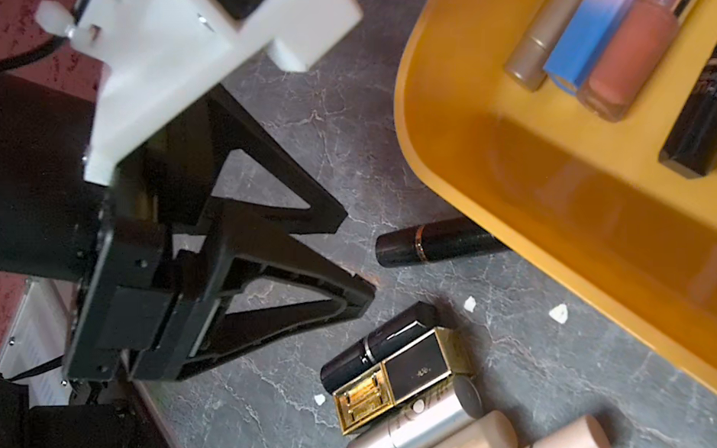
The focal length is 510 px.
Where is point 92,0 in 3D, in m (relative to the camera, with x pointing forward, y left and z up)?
(0.165, 0.072, 0.057)

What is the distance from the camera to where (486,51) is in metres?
0.252

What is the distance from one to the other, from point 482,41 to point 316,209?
10.9 centimetres

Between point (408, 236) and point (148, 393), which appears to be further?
point (148, 393)

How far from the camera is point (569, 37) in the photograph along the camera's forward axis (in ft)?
0.753

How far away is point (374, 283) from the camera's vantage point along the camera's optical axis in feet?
1.004

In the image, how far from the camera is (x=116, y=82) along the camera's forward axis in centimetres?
17.1

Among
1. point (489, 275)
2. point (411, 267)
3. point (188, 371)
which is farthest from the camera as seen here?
point (411, 267)

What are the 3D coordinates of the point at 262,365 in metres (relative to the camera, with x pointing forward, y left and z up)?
(0.358, 0.063, -0.091)

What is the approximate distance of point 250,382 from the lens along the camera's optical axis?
0.364m

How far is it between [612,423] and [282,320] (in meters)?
0.143

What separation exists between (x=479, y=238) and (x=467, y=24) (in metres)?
0.092

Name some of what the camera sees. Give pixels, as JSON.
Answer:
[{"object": "gold band", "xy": [418, 244]}]

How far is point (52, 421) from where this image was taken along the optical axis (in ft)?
1.321

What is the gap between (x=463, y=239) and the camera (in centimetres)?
25.1

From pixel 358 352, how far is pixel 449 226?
8.0cm

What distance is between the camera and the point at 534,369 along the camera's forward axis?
226 mm

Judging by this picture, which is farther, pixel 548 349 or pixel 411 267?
pixel 411 267
